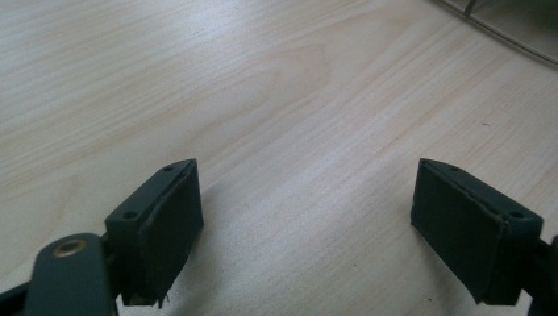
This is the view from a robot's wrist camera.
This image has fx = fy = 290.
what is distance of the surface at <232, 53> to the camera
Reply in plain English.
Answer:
Roughly 15.4 cm.
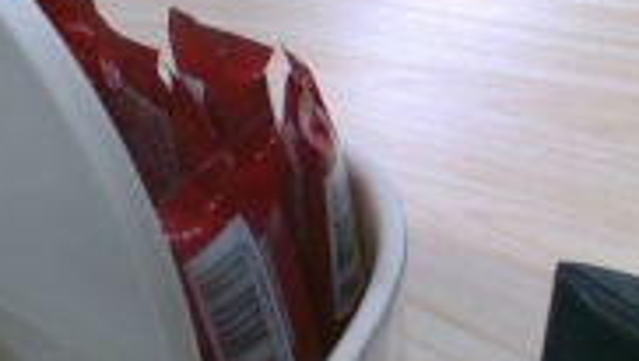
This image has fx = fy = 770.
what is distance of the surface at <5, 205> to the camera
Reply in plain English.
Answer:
Roughly 6.2 cm.
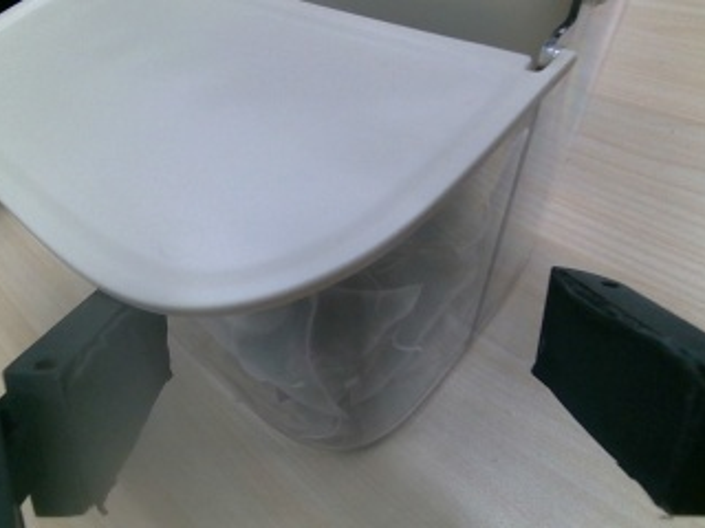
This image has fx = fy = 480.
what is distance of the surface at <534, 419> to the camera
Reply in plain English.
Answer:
Roughly 17.6 cm.
